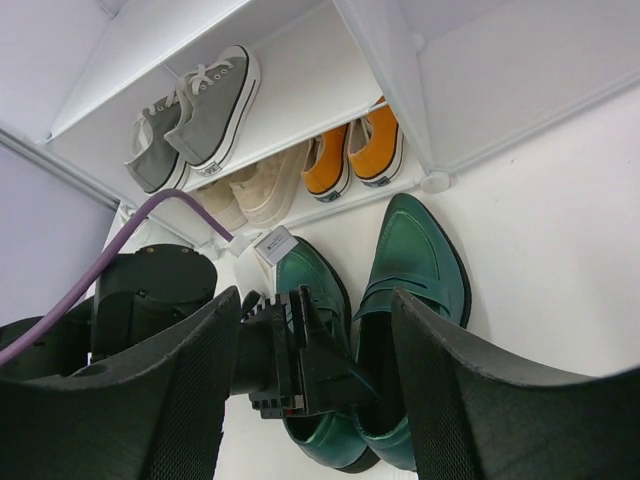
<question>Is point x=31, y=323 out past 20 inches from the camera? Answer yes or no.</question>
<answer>No.</answer>
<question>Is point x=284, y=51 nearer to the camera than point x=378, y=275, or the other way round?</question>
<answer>It looks like point x=378, y=275 is nearer.</answer>
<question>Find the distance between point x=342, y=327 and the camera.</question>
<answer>It's about 17.2 inches away.</answer>
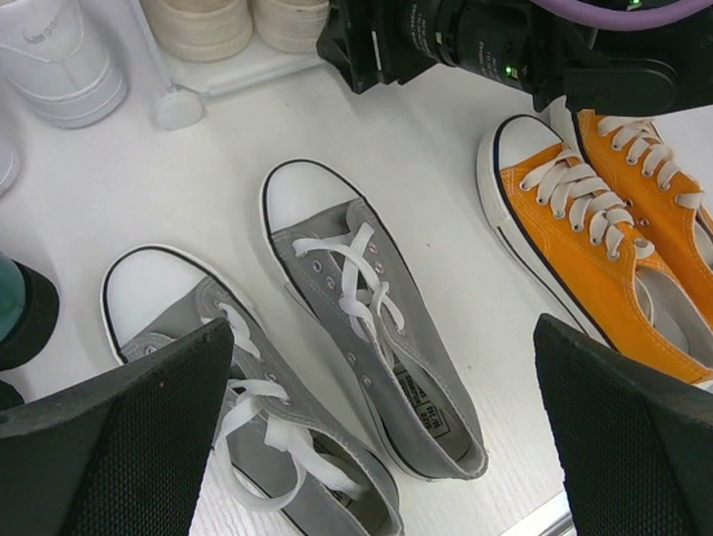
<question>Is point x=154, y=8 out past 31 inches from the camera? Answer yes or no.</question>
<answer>No.</answer>
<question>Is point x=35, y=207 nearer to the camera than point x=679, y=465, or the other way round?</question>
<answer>It looks like point x=679, y=465 is nearer.</answer>
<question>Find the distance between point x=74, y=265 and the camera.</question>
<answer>It's about 14.9 inches away.</answer>
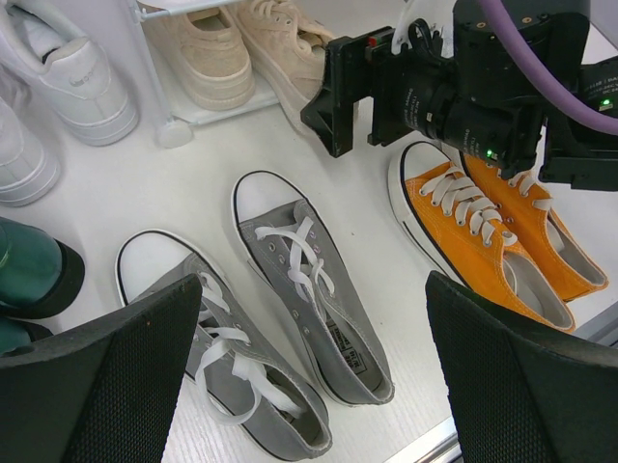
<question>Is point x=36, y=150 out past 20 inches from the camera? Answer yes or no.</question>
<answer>No.</answer>
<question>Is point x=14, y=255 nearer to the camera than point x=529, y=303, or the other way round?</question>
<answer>It looks like point x=14, y=255 is nearer.</answer>
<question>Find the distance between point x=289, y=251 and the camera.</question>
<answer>It's about 13.0 inches away.</answer>
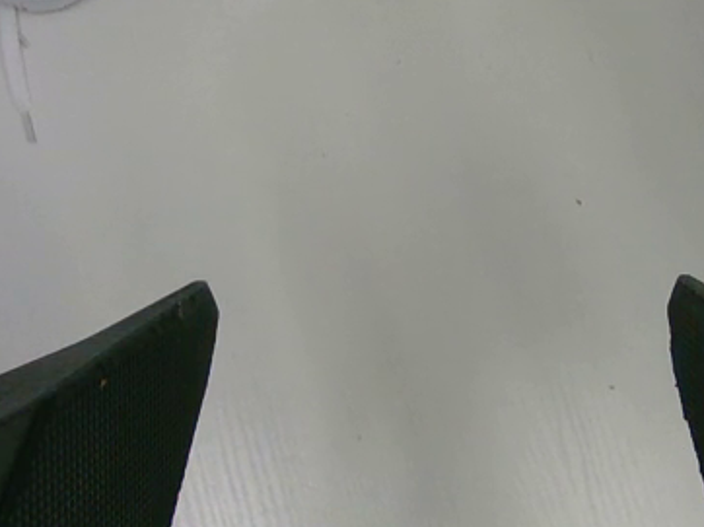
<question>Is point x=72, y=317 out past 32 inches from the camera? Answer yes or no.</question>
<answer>No.</answer>
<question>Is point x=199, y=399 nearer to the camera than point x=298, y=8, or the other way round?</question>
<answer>It looks like point x=199, y=399 is nearer.</answer>
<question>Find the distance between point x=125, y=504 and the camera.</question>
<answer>It's about 4.5 inches away.</answer>
